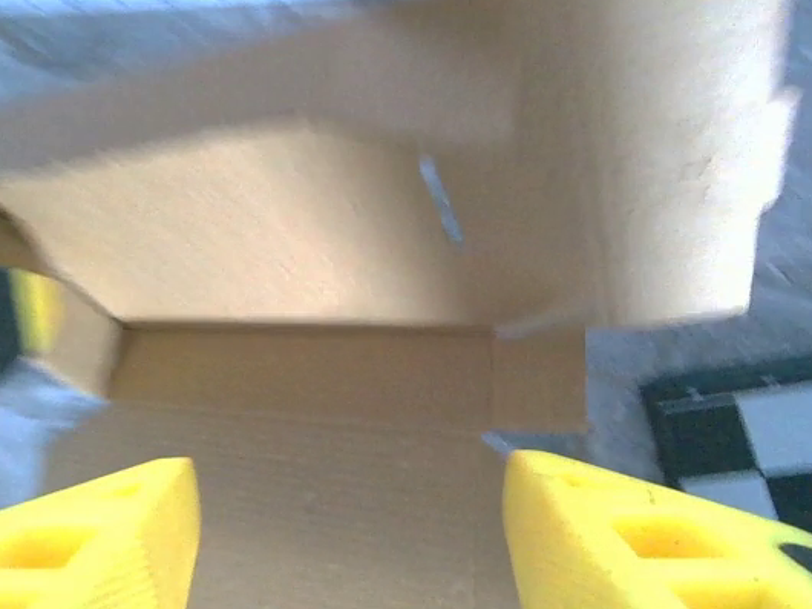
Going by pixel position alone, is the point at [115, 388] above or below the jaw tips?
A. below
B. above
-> B. above
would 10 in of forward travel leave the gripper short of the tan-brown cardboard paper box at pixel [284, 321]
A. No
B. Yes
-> A. No
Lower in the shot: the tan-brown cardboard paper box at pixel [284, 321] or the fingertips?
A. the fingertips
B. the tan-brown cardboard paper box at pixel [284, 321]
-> A. the fingertips
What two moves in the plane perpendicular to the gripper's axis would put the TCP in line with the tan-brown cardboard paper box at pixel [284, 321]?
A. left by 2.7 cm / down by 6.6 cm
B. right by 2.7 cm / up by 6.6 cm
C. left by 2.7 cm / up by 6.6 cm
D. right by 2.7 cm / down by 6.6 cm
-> A. left by 2.7 cm / down by 6.6 cm
